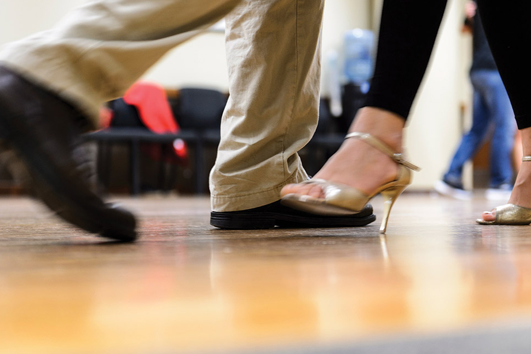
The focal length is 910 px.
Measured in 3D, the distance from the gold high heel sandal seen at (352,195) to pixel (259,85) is 0.31 m.
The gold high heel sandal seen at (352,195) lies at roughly 1.61 m from the camera.
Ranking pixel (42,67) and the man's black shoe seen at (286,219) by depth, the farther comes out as the man's black shoe seen at (286,219).
